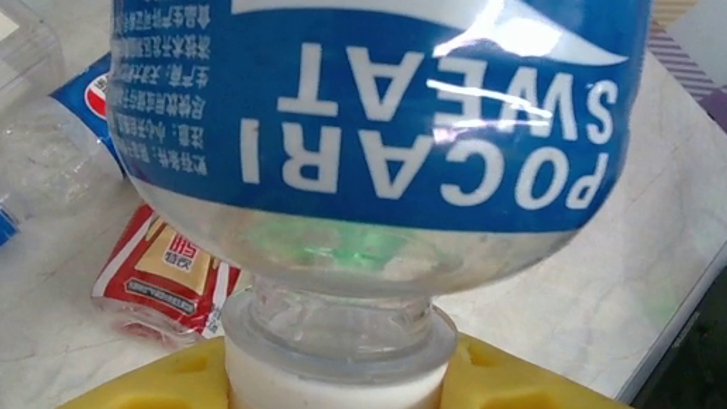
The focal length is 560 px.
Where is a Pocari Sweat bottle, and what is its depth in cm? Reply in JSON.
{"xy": [383, 34], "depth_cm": 5.6}
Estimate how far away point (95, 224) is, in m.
0.297
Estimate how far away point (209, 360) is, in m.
0.081
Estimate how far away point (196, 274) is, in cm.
24.4
